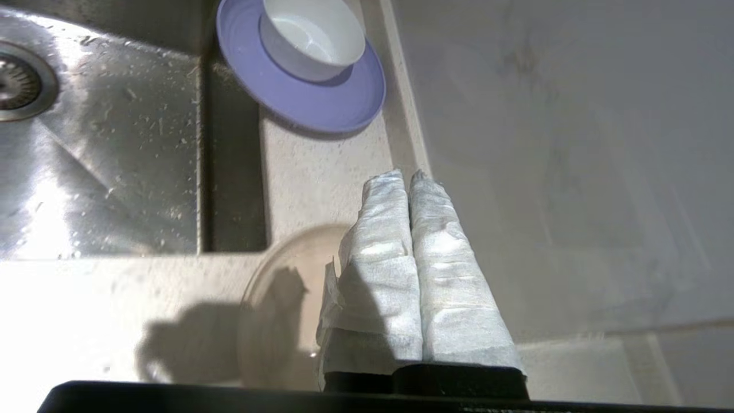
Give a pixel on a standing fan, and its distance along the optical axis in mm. not in this picture
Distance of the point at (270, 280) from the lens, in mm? 309
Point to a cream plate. (281, 310)
